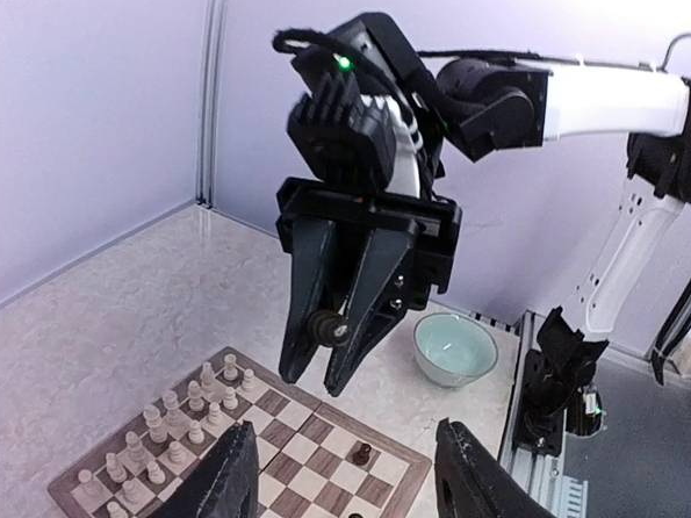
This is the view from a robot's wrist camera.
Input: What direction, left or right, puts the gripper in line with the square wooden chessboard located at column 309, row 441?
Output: Left
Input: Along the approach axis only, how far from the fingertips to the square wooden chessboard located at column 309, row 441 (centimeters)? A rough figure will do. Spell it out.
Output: Twenty centimetres
